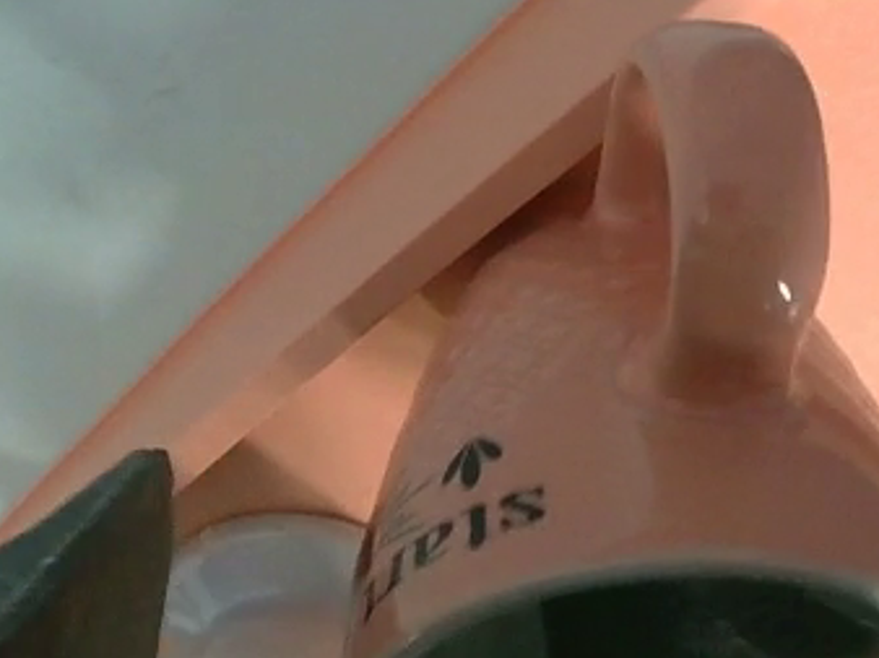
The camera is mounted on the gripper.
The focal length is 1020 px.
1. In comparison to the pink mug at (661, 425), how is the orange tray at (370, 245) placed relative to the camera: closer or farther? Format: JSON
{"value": "farther"}
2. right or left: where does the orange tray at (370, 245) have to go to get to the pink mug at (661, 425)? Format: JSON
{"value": "right"}
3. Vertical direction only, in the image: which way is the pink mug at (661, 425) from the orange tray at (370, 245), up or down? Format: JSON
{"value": "down"}
